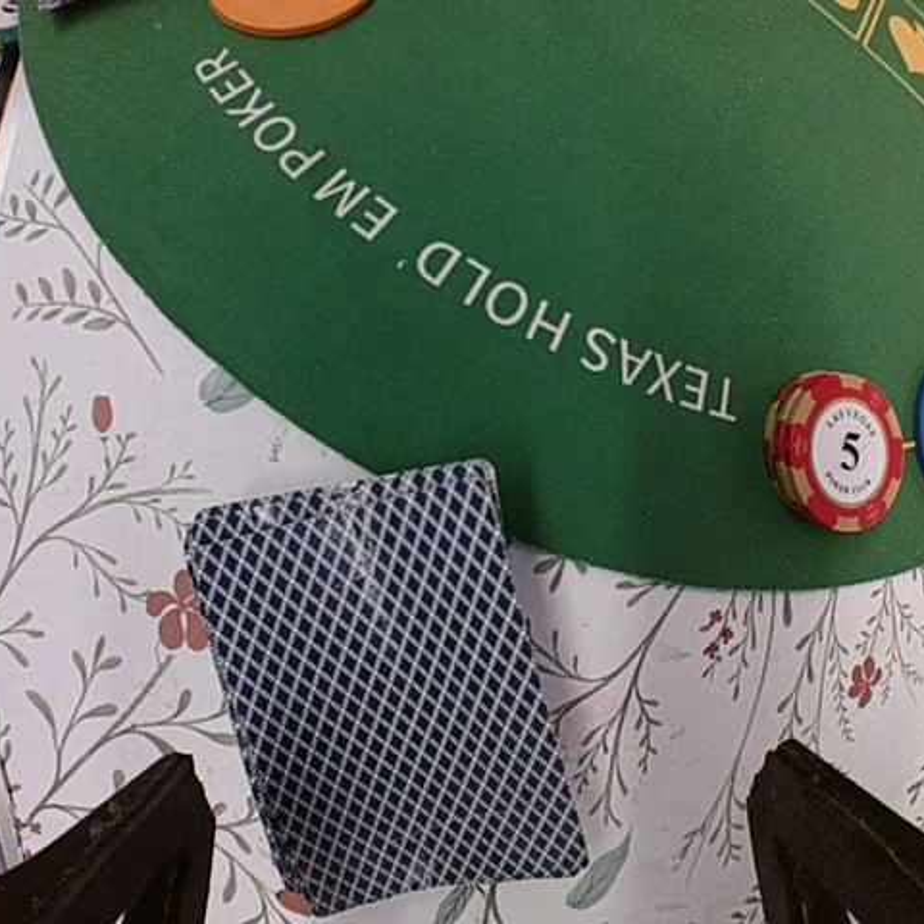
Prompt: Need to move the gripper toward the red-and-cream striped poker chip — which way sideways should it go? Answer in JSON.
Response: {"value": "right"}

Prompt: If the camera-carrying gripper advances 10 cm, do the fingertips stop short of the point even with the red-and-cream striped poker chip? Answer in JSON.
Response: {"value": false}

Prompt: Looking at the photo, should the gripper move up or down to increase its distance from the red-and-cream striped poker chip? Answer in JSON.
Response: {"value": "down"}

